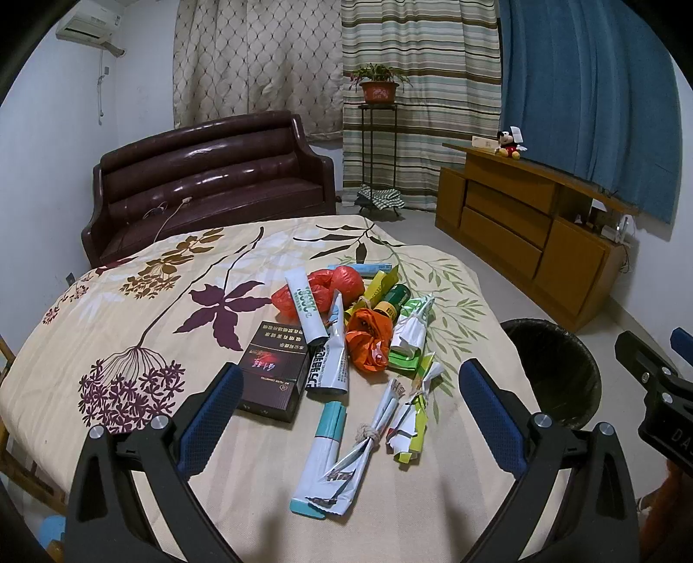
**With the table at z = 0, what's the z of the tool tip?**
roughly 3.3 inches

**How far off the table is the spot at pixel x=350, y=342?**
roughly 1.0 inches

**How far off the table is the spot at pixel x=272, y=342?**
roughly 0.8 inches

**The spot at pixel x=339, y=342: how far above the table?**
roughly 1.0 inches

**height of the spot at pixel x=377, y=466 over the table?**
roughly 0.0 inches

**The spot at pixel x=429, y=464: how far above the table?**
roughly 0.0 inches

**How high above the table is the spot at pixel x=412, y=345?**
roughly 0.8 inches

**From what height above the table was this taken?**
roughly 7.4 inches

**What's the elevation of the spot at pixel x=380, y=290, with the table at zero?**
roughly 0.8 inches

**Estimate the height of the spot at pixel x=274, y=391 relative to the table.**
roughly 0.8 inches

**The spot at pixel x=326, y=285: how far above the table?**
roughly 1.1 inches

